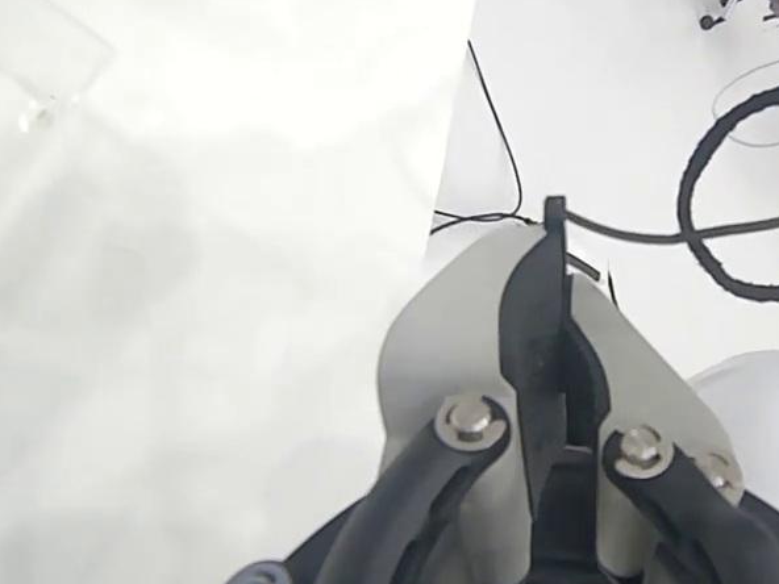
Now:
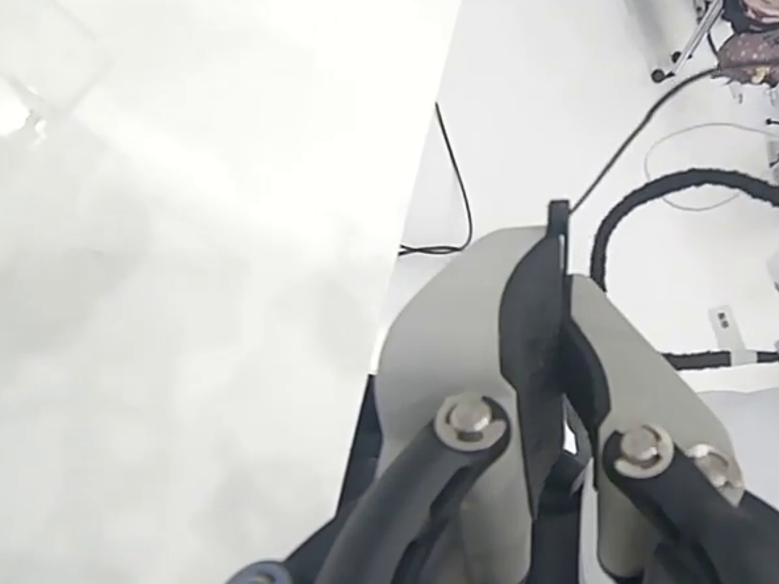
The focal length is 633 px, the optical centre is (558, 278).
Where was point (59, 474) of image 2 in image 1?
[99, 466]
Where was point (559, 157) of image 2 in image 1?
[608, 114]
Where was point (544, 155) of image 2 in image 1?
[592, 114]
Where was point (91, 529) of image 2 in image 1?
[134, 518]
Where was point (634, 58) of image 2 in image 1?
[681, 6]
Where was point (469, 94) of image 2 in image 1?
[509, 53]
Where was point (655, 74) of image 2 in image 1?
[704, 21]
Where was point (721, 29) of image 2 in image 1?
out of view
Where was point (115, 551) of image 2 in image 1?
[159, 538]
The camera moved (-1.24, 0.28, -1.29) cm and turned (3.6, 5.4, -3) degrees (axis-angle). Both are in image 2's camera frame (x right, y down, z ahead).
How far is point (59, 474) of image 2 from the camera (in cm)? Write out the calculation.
Match in image 1: (99, 466)
Lens distortion: too large to triangulate
Depth ≈ 19.2 cm
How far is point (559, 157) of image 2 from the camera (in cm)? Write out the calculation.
Match in image 1: (608, 114)
Lens distortion: small
With the camera's turn undone = (608, 114) rotated by (-3.6, -5.4, 3) degrees = (555, 158)
Disparity in x = 555 − 559 = -4 px, too small to triangulate
Depth ≈ 215.0 cm
